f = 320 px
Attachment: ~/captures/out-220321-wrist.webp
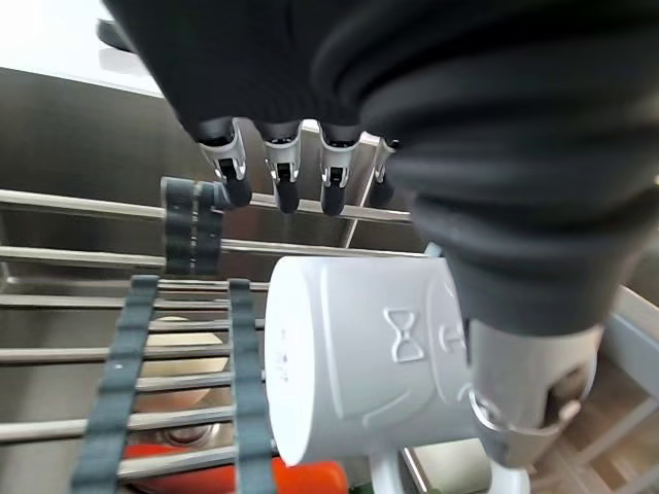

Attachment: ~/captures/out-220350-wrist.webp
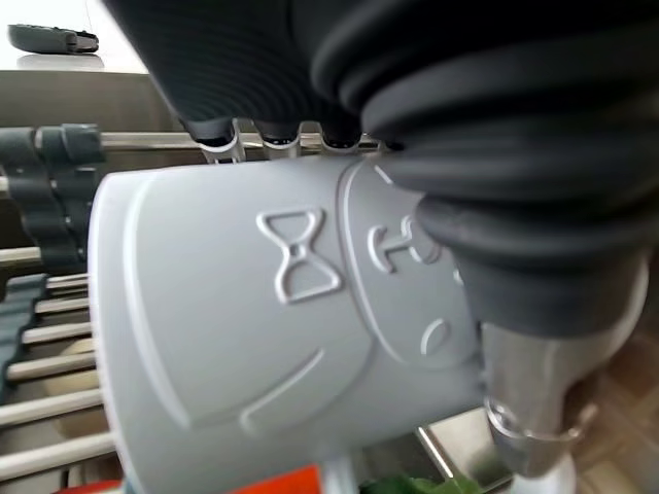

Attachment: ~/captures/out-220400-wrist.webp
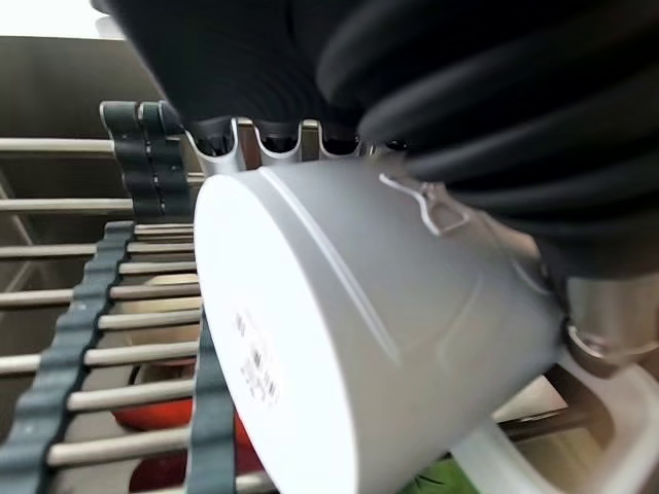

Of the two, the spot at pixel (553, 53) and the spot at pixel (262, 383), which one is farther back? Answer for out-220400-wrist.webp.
spot at pixel (262, 383)

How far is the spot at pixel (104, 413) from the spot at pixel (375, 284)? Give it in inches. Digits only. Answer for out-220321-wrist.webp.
4.8

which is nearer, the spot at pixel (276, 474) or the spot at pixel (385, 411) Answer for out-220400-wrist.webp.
spot at pixel (385, 411)

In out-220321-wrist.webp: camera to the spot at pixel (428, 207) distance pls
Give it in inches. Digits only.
2.4

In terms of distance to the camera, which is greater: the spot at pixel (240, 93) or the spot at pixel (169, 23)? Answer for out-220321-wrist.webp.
spot at pixel (240, 93)

